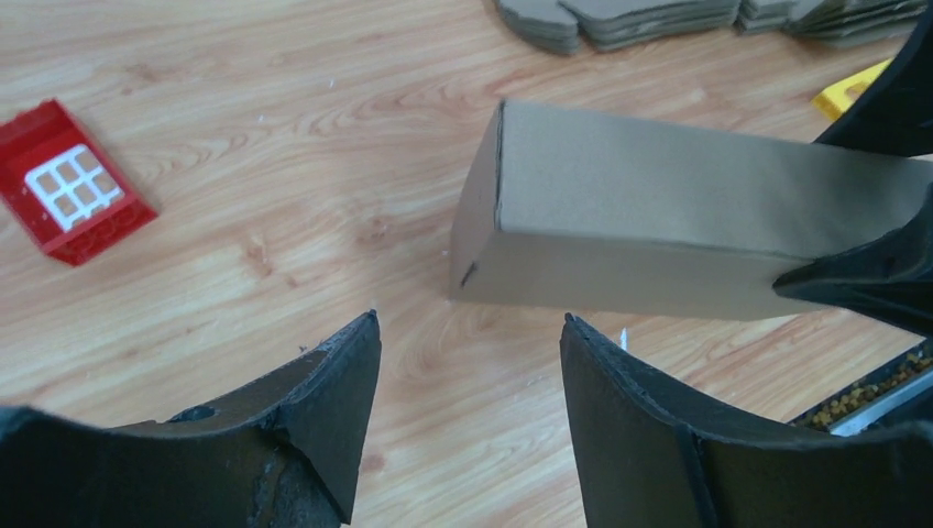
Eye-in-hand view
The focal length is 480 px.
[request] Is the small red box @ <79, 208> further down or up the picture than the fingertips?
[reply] In the picture, the small red box @ <79, 208> appears further up.
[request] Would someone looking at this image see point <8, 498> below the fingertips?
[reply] Yes.
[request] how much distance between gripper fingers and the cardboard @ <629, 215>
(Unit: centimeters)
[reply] The distance from the fingertips to the cardboard @ <629, 215> is 9.2 centimeters.
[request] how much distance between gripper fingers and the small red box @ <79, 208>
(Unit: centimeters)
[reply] The distance from the fingertips to the small red box is 34.6 centimeters.
